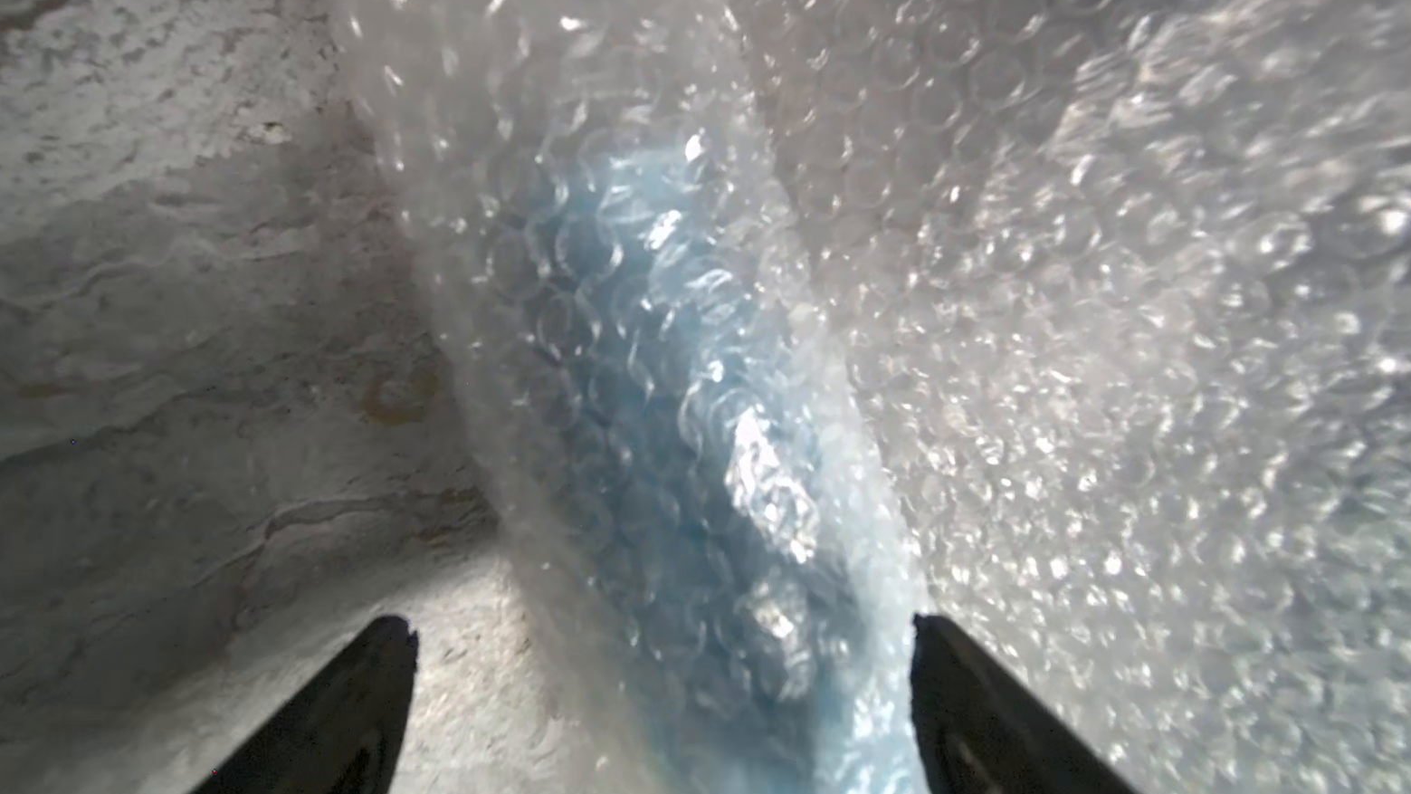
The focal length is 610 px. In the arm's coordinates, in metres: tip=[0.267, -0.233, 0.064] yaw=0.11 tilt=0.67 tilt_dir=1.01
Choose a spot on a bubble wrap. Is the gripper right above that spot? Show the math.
Bubble wrap: at (1202, 292)
Where the gripper would land: (575, 564)
Error right in the image ≈ 0.069 m
Error up in the image ≈ 0.055 m
Image right, in the arm's axes = (cos(yaw), sin(yaw)) = (cos(0.11), sin(0.11)) = (0.994, 0.110)
Image up, in the arm's axes = (-sin(yaw), cos(yaw)) = (-0.110, 0.994)
Move = error right × image right + error up × image up = 0.069 × (0.994, 0.110) + 0.055 × (-0.110, 0.994) = (0.063, 0.062) m
Target = tip + move = (0.267, -0.233) + (0.063, 0.062) = (0.330, -0.171) m
Length of the move = √(0.063² + 0.062²) = 0.088 m
Lined up (within 0.02 m)? 0.088 ≥ 0.02, so no
